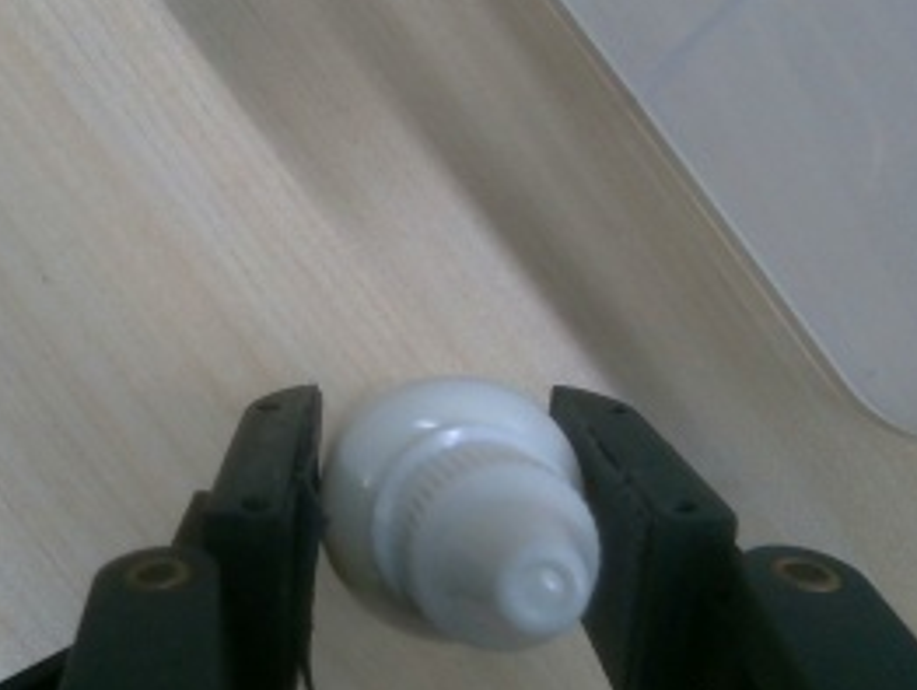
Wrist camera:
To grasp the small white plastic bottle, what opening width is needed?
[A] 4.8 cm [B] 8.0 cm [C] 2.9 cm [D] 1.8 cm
C
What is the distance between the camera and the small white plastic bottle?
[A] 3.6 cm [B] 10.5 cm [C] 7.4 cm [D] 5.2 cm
C
